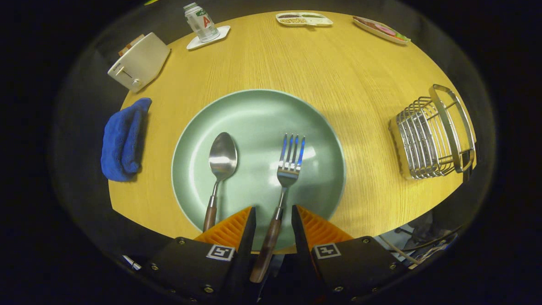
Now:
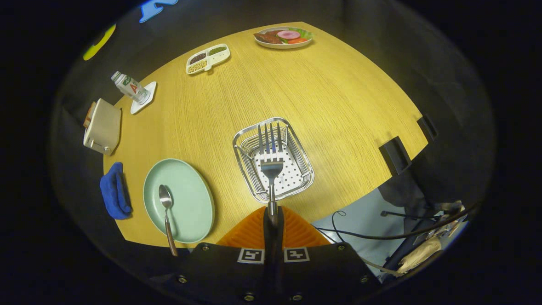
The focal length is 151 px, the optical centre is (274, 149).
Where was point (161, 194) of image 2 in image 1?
[215, 150]
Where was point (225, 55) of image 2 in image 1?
[324, 21]
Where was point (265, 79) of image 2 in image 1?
[380, 56]
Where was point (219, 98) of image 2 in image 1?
[335, 52]
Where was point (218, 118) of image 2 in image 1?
[339, 71]
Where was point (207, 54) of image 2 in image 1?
[301, 16]
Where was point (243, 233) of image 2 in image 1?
on the gripper
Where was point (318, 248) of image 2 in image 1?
on the gripper
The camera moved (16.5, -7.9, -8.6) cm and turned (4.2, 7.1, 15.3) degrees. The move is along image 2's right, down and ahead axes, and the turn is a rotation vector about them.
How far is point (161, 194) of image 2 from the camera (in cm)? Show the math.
Match in image 1: (215, 150)
Lens distortion: too large to triangulate
Depth by eye ≈ 25.4 cm
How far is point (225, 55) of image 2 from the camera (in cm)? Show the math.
Match in image 1: (324, 21)
Lens distortion: too large to triangulate
Depth by eye ≈ 38.7 cm
